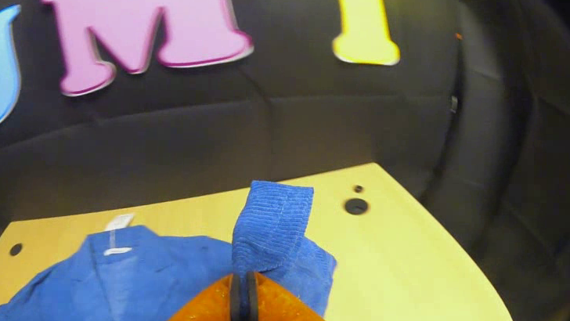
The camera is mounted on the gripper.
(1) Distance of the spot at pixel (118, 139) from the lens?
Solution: 43.4 cm
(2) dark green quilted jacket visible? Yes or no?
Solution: No
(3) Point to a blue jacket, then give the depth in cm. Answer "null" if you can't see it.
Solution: (102, 289), 28.4 cm
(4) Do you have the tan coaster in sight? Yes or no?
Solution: No
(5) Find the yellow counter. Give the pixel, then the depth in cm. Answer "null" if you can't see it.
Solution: (422, 296), 27.7 cm
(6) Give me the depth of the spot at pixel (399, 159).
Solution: 66.2 cm
